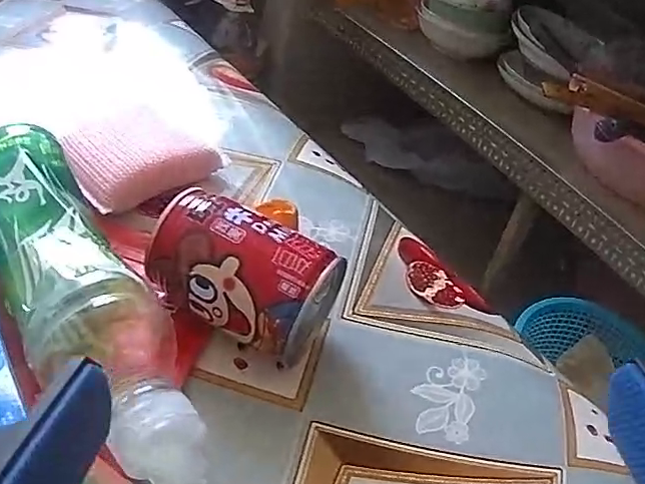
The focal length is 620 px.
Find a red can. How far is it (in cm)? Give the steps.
Pixel: (259, 281)
Opposite edges: (215, 327), (268, 219)
Apparent span = √((268 - 215)² + (327 - 219)²) = 120 px
True span ≈ 6.0 cm
Depth = focal length × true span / apparent span = 620 × 6.0 / 120 = 31.0 cm
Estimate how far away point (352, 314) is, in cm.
35.7
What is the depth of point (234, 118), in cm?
50.3
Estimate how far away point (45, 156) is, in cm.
30.8
